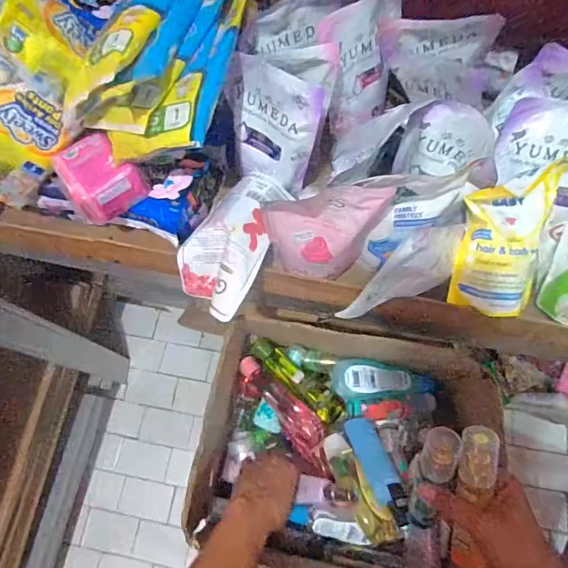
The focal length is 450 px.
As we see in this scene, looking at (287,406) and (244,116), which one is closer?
(244,116)

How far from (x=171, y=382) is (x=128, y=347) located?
0.564ft

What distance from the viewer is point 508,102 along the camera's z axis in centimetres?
54.6

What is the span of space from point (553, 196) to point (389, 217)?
0.615 ft

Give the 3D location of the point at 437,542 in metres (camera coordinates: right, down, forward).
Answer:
(0.199, 0.336, 0.590)

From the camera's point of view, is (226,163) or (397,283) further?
(226,163)

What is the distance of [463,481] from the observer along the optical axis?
1.502 feet

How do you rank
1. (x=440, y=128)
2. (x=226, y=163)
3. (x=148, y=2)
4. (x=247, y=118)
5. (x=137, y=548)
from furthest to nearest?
(x=137, y=548) > (x=226, y=163) > (x=247, y=118) > (x=440, y=128) > (x=148, y=2)

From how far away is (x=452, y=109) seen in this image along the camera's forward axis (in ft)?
1.576

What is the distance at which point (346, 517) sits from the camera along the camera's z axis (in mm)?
623

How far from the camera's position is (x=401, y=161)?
1.815 ft

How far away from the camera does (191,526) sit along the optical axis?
0.519 metres

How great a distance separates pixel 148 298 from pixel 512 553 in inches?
47.61

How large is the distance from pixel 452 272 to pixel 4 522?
1.024 meters

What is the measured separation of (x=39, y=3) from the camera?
0.466 m

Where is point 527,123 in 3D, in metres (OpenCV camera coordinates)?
(0.274, -0.181, 0.516)

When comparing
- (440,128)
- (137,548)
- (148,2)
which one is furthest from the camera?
(137,548)

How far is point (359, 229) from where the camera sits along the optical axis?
486 mm

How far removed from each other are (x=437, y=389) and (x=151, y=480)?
0.925 metres

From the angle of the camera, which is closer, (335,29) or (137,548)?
(335,29)

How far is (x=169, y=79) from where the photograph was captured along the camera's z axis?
0.450 m

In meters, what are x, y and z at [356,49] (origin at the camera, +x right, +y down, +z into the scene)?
(0.087, -0.281, 0.543)

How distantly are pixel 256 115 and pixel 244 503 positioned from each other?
44.7cm
